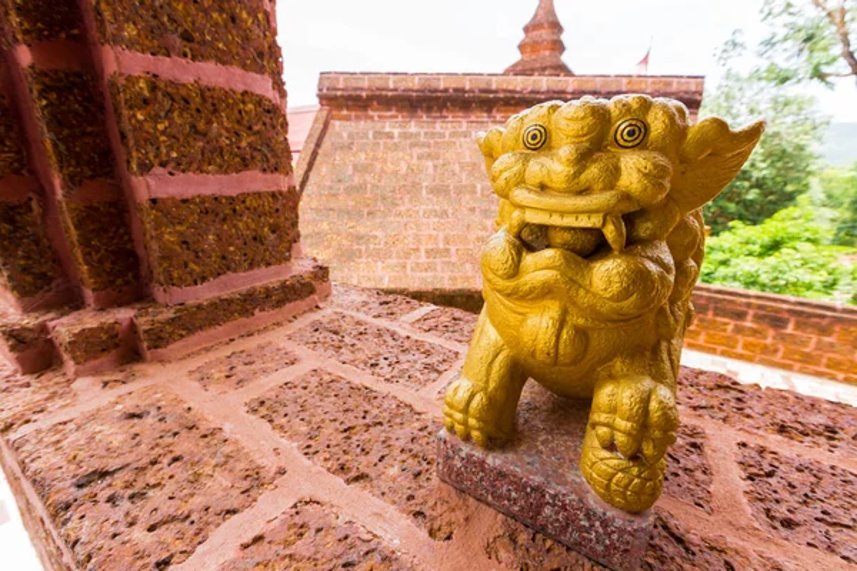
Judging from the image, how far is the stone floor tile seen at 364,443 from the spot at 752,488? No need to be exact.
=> That's roughly 440 millimetres.
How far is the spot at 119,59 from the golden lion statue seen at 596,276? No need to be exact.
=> Straight line: 689 millimetres.
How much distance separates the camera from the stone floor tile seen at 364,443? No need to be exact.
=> 591 millimetres or so.
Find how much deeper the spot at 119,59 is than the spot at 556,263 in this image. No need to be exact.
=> Around 255 millimetres deeper.
